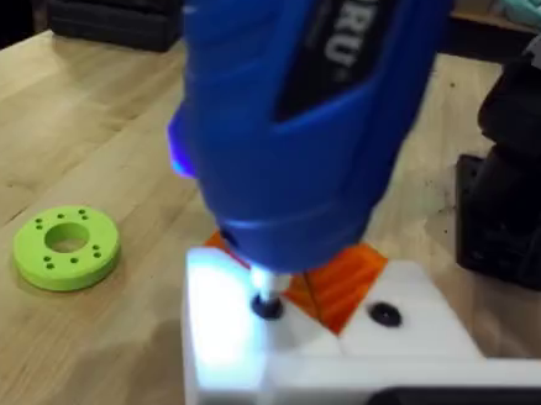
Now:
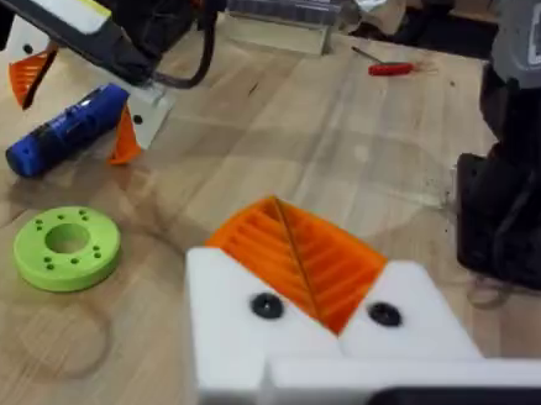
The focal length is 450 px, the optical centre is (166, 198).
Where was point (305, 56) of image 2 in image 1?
hidden
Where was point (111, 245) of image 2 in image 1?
[111, 244]
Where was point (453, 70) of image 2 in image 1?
[454, 72]
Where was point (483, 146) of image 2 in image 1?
[483, 147]
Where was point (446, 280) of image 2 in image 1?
[445, 280]
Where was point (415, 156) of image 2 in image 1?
[415, 156]
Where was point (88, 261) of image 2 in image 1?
[88, 260]
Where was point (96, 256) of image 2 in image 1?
[96, 255]
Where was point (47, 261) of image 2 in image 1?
[47, 260]
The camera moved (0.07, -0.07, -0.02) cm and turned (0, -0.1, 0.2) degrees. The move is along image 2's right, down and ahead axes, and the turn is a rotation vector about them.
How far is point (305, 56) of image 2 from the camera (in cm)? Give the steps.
In image 1: hidden, so can't triangulate
Depth ≈ 79.4 cm
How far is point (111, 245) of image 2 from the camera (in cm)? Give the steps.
In image 1: (111, 244)
Lens distortion: small
Corrected for the turn = (111, 244) rotated by (0, 0.1, -0.2) degrees = (112, 244)
Shift in x = 112 − 111 = 1 px, too small to triangulate
Depth ≈ 37.7 cm
